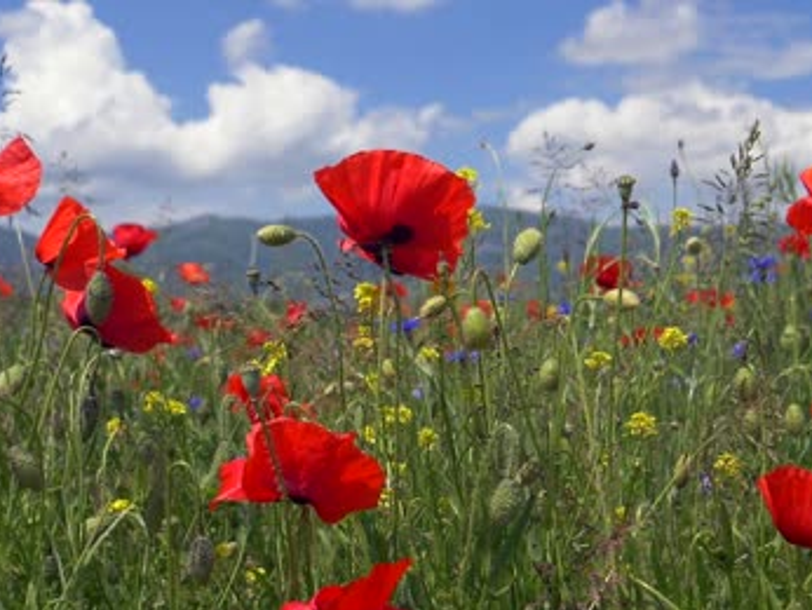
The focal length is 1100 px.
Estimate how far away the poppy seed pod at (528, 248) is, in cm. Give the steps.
Opposite edges: (525, 228), (525, 264)
Real size ≈ 2.0 cm
Apparent size = 264 - 228 = 36 px
Depth = focal length · real size / apparent size = 1100 · 2.0 / 36 = 61.1 cm
